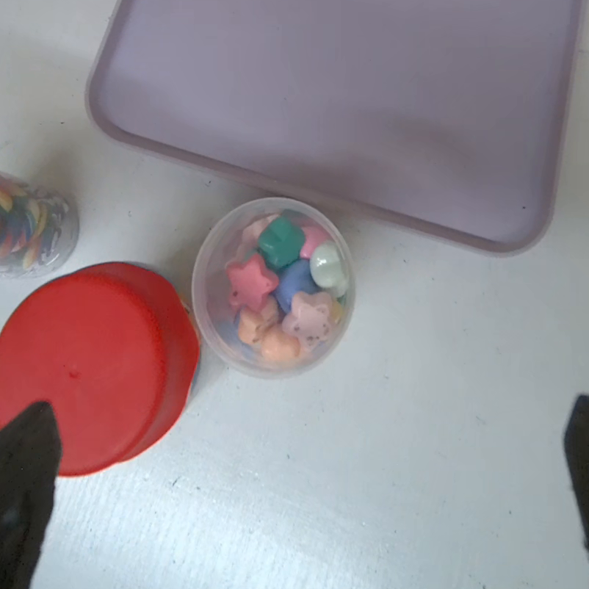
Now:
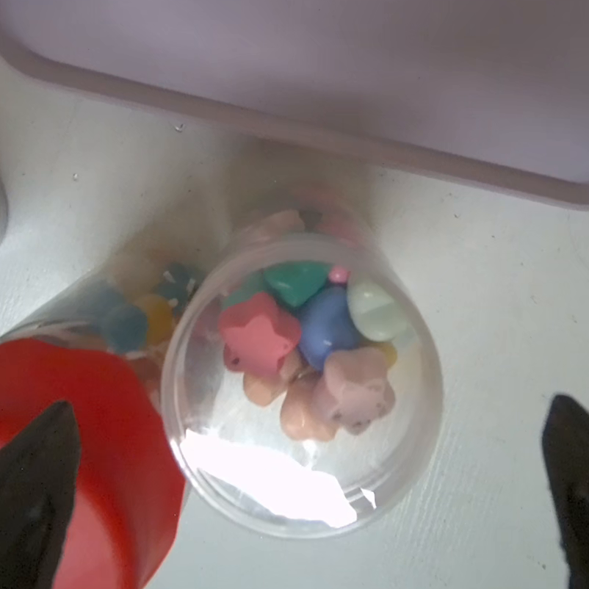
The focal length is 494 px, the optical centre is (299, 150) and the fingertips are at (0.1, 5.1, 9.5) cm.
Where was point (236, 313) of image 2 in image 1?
[238, 263]
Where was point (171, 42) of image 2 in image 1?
[209, 125]
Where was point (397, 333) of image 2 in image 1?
[339, 283]
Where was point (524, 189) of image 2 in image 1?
[451, 238]
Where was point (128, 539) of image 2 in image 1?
[164, 353]
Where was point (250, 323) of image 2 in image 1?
[246, 268]
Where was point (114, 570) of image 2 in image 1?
[155, 370]
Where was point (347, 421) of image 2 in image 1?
[303, 334]
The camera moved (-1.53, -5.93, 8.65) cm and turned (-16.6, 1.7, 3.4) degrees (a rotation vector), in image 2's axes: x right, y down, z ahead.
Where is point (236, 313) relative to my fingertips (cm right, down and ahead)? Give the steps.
Match in image 1: (238, 263)
Lens distortion: small
With the camera's turn undone = (238, 263) rotated by (16.6, -1.7, -3.4) degrees = (227, 122)
Shift in y = 122 - 313 = -191 px
Pixels from centre = 122 - 150 = -28 px
Depth = (focal length × move down - pixels from centre × move ahead) / shift = (494 × (-5.93) - (-28) × 8.65) / (-191) = (-2929.42 - (-242.2)) / (-191) = -2687.22 / (-191) = 14.1 cm
Right of the camera ≈ -1.8 cm
Down from the camera ≈ 4.4 cm
Offset = (right, down, depth) - fingertips = (-1.8, 4.4, 14.1) - (0.1, 5.1, 9.5) = (-1.9, -0.7, 4.6) cm
Would closing now pinch that exact spot? no
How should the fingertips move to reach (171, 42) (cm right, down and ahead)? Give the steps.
Match in image 1: (209, 125)
Lens distortion: small, but non-square pixels can throw off triangulation
Depth by eye ≈ 22.2 cm
Right of the camera ≈ -5.8 cm
Down from the camera ≈ -4.5 cm
Offset = (right, down, depth) - fingertips = (-5.8, -4.5, 22.2) - (0.1, 5.1, 9.5) = (-5.9, -9.6, 12.7) cm
Would closing now pinch that exact spot? no
